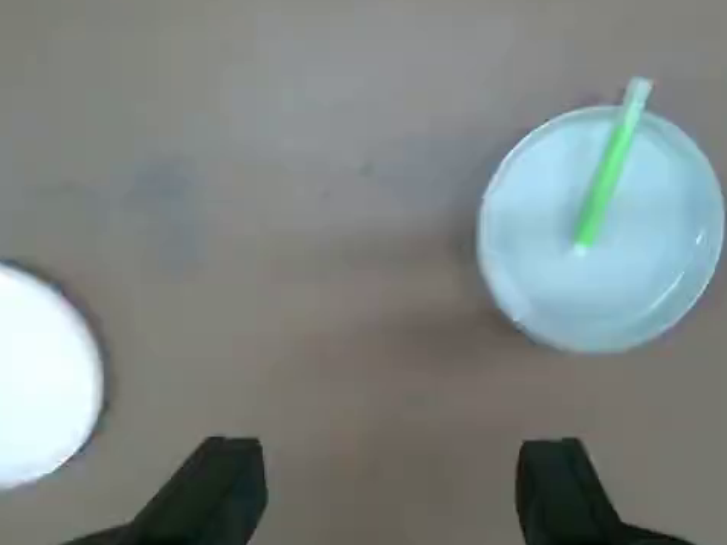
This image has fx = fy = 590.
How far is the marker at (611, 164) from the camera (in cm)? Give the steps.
Physical span: about 13.2 cm
Edges: (578, 249), (645, 79)
Span in pixels = sqrt((645 - 578)^2 + (249 - 79)^2) = 183 px
Depth = focal length * physical span / span in pixels = 590 * 13.2 / 183 = 42.6 cm
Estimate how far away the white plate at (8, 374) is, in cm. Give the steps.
Physical span: about 17.8 cm
Edges: (22, 267), (22, 484)
Span in pixels = 484 - 267 = 217 px
Depth = focal length * physical span / span in pixels = 590 * 17.8 / 217 = 48.4 cm
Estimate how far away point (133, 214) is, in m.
0.454
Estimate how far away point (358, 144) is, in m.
0.447
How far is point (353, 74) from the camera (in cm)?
43.8
